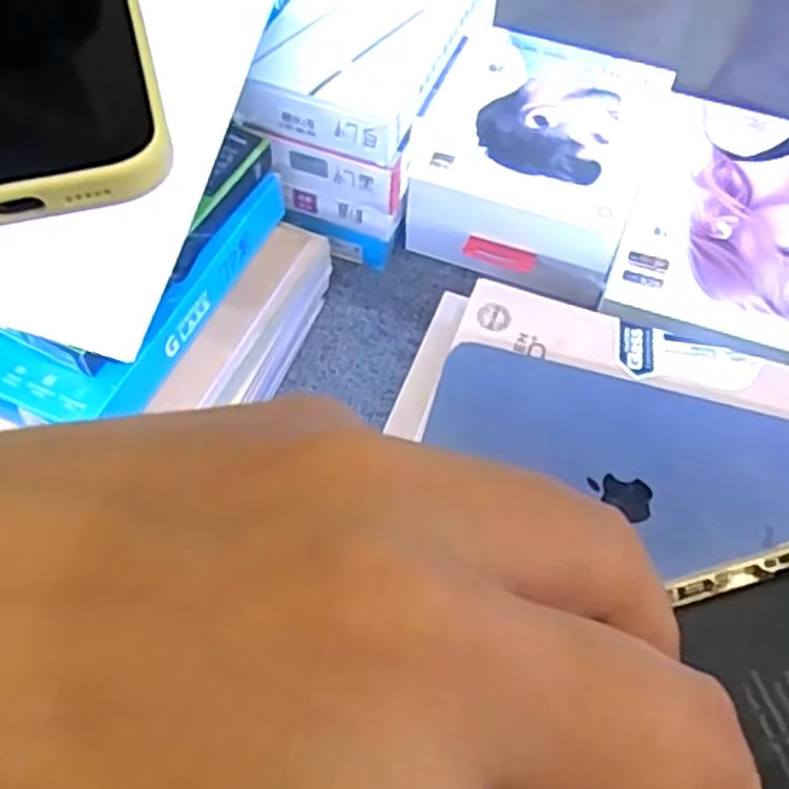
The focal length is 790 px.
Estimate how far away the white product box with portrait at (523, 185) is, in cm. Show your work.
Edges: (563, 45), (486, 277)
True size: about 16.7 cm
Size in the image = sqrt((563 - 486)^2 + (277 - 45)^2) = 244 px
Distance from the camera = focal length * true size / size in the image = 790 * 16.7 / 244 = 54.1 cm
